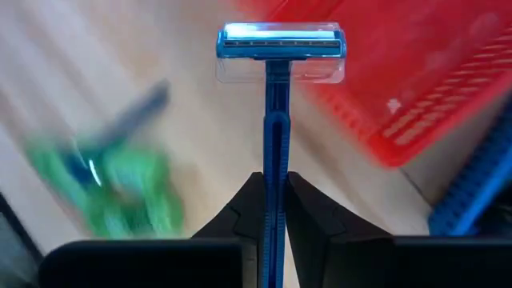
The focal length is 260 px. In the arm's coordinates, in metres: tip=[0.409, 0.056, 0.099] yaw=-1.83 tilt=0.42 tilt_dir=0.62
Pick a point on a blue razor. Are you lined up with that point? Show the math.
Blue razor: at (276, 120)
Spot straight below the gripper: (310, 155)
Offset right in the image ≈ 0.003 m
Offset up in the image ≈ 0.029 m
Image right, in the arm's axes = (cos(yaw), sin(yaw)) = (cos(-1.83), sin(-1.83)) = (-0.256, -0.967)
Image up, in the arm's axes = (-sin(yaw), cos(yaw)) = (0.967, -0.256)
Move = offset right * image right + offset up * image up = 0.003 * (-0.256, -0.967) + 0.029 * (0.967, -0.256) = (0.027, -0.010) m
New position = tip + move = (0.409, 0.056) + (0.027, -0.010) = (0.436, 0.046) m
Distance to move = sqrt(0.027^2 + (-0.010)^2) = 0.029 m
Lined up (within 0.02 m)? 0.029 >= 0.02, so no
